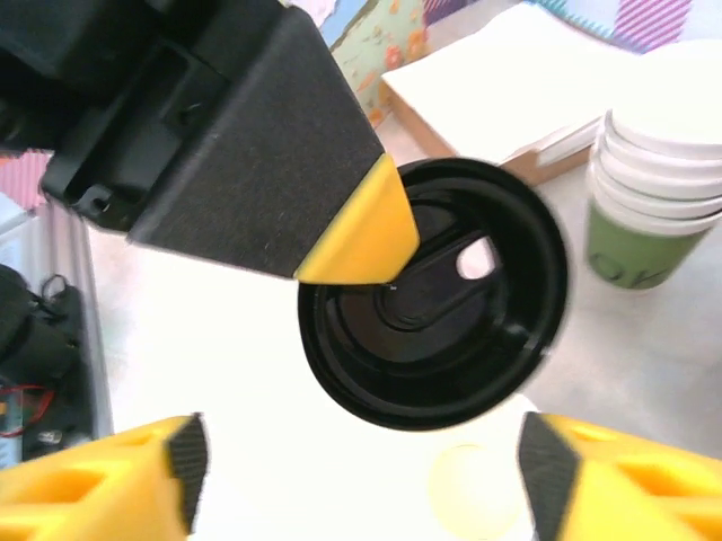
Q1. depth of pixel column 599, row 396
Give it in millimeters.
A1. Around 327 mm.

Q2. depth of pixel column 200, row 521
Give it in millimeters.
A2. Around 345 mm.

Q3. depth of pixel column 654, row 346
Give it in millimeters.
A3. Around 336 mm.

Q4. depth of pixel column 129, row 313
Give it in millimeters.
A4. Around 489 mm.

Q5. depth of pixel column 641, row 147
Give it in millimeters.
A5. Around 247 mm.

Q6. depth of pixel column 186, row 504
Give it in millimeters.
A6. Around 85 mm.

